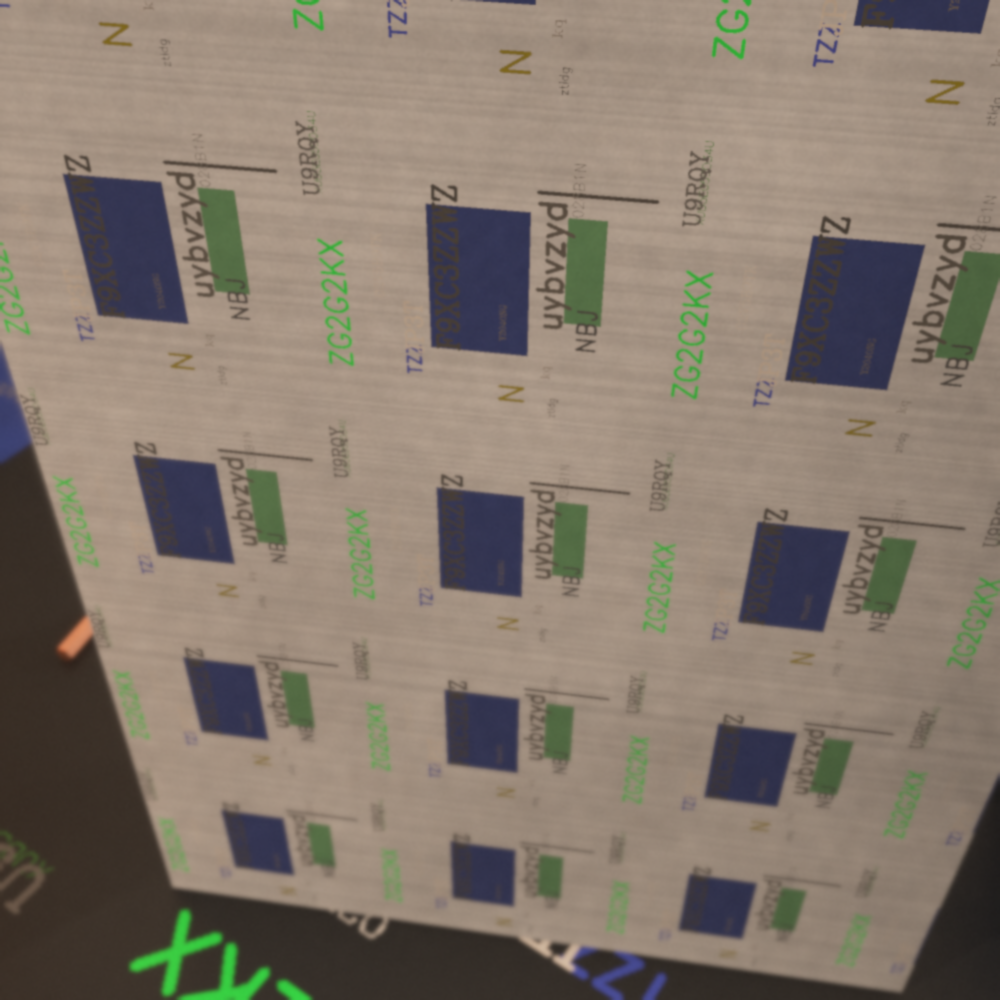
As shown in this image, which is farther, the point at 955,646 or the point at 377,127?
the point at 955,646

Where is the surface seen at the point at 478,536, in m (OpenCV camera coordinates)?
(-0.004, 0.007, 0.254)

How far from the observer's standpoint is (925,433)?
220 millimetres

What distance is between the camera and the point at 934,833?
0.296 meters

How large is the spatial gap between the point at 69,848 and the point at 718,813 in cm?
19.5

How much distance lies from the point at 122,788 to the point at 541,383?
23.4 centimetres

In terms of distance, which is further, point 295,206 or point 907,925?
point 907,925

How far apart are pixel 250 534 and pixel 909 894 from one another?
7.20 inches

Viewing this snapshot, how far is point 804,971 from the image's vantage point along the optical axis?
13.61 inches

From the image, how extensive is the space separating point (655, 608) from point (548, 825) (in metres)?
0.085

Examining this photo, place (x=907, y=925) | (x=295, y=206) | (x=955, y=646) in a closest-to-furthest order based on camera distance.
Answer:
(x=295, y=206)
(x=955, y=646)
(x=907, y=925)

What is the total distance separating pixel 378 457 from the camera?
0.243m

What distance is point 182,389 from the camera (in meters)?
0.240

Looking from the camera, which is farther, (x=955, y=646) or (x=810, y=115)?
(x=955, y=646)

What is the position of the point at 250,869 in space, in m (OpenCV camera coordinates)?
(-0.069, 0.102, 0.354)

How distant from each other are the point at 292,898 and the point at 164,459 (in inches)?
6.39

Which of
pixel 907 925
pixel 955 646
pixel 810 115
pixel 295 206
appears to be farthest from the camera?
pixel 907 925

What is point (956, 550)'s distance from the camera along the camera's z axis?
0.237m

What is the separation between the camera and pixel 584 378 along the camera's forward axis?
224 mm

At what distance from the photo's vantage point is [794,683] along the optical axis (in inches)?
10.57

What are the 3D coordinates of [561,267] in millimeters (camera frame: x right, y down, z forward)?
(10, -38, 209)

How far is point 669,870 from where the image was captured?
32.3cm

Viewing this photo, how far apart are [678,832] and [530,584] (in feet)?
0.293
